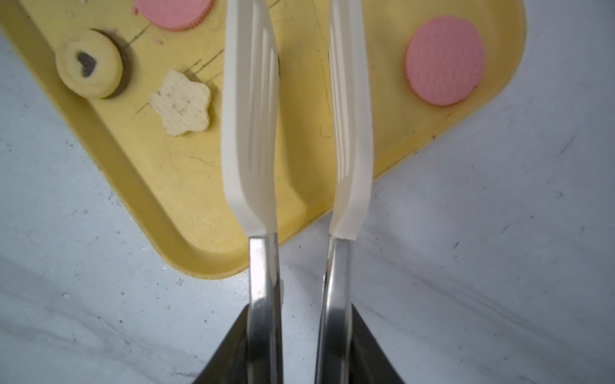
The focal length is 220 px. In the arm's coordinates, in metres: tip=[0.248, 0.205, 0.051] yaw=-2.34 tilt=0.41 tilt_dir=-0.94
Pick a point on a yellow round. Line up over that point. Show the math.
Yellow round: at (88, 59)
Where the gripper would land: (296, 275)
Error right in the picture ≈ -0.106 m
Error up in the picture ≈ 0.111 m
Picture right, in the arm's axes = (cos(yaw), sin(yaw)) = (cos(-2.34), sin(-2.34)) = (-0.696, -0.718)
Picture up, in the arm's axes = (-sin(yaw), cos(yaw)) = (0.718, -0.696)
Move = error right × picture right + error up × picture up = -0.106 × (-0.696, -0.718) + 0.111 × (0.718, -0.696) = (0.153, -0.001) m
Target = tip + move = (0.248, 0.205) + (0.153, -0.001) = (0.401, 0.204) m
Distance to move = √(0.153² + (-0.001)²) = 0.153 m
Lined up already (within 0.02 m)? 0.153 ≥ 0.02, so no
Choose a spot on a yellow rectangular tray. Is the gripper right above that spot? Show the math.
Yellow rectangular tray: at (161, 171)
Where the gripper would land: (296, 275)
Error right in the picture ≈ -0.078 m
Error up in the picture ≈ 0.059 m
Picture right, in the arm's axes = (cos(yaw), sin(yaw)) = (cos(-2.34), sin(-2.34)) = (-0.696, -0.718)
Picture up, in the arm's axes = (-sin(yaw), cos(yaw)) = (0.718, -0.696)
Move = error right × picture right + error up × picture up = -0.078 × (-0.696, -0.718) + 0.059 × (0.718, -0.696) = (0.097, 0.015) m
Target = tip + move = (0.248, 0.205) + (0.097, 0.015) = (0.345, 0.220) m
Distance to move = √(0.097² + 0.015²) = 0.098 m
Lined up (within 0.02 m)? 0.098 ≥ 0.02, so no
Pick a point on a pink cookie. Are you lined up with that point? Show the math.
Pink cookie: at (445, 55)
Where the gripper would land: (296, 275)
Error right in the picture ≈ 0.080 m
Error up in the picture ≈ 0.120 m
Picture right, in the arm's axes = (cos(yaw), sin(yaw)) = (cos(-2.34), sin(-2.34)) = (-0.696, -0.718)
Picture up, in the arm's axes = (-sin(yaw), cos(yaw)) = (0.718, -0.696)
Move = error right × picture right + error up × picture up = 0.080 × (-0.696, -0.718) + 0.120 × (0.718, -0.696) = (0.030, -0.141) m
Target = tip + move = (0.248, 0.205) + (0.030, -0.141) = (0.278, 0.064) m
Distance to move = √(0.030² + (-0.141)²) = 0.144 m
Lined up (within 0.02 m)? 0.144 ≥ 0.02, so no
